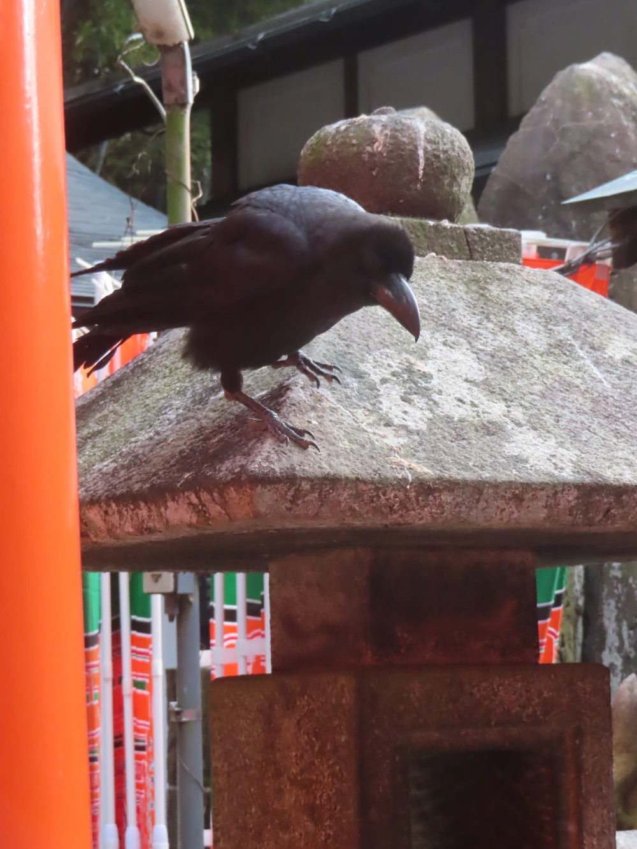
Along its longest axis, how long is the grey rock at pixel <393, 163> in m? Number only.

0.23

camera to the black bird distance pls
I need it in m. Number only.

1.86

